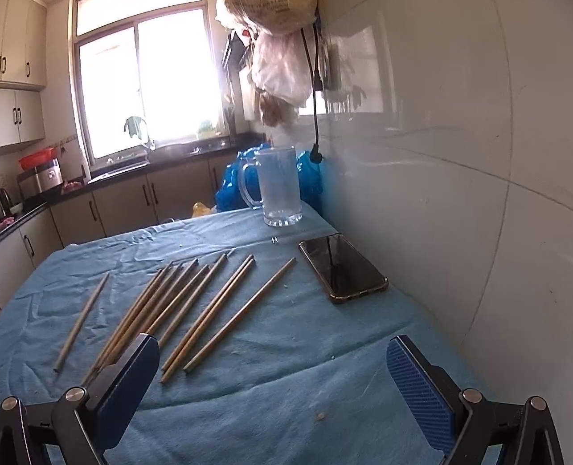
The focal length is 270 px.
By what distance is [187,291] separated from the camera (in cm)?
35.1

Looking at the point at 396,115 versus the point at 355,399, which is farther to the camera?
the point at 396,115

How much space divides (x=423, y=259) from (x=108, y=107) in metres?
2.269

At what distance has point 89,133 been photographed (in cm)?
166.2

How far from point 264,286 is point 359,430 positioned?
0.710ft

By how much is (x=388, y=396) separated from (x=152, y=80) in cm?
225.7

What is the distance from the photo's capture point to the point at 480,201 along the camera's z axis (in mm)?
278

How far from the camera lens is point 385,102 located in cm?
42.0

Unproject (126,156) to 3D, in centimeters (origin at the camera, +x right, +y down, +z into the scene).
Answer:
(-122.4, -62.0, 180.8)

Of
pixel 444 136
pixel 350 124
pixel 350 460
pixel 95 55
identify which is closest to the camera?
pixel 350 460

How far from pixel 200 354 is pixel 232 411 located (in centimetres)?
7.4

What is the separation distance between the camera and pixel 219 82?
5.612 feet

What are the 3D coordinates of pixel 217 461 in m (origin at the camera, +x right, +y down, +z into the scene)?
(-0.048, 0.163, 0.140)

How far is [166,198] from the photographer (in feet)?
4.724

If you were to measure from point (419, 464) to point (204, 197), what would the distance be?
1.532 m

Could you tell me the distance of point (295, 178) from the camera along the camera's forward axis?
1.724ft

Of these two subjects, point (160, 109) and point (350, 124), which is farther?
point (160, 109)

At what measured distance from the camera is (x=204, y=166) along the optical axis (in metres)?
1.444

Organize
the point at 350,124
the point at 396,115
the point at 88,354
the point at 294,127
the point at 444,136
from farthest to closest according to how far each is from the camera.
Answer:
the point at 294,127, the point at 350,124, the point at 396,115, the point at 444,136, the point at 88,354

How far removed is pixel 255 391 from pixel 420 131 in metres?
0.401

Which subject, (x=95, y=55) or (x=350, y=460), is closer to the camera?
(x=350, y=460)

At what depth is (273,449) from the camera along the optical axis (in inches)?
5.93

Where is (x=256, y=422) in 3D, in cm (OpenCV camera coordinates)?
(-2.2, 14.6, 17.3)
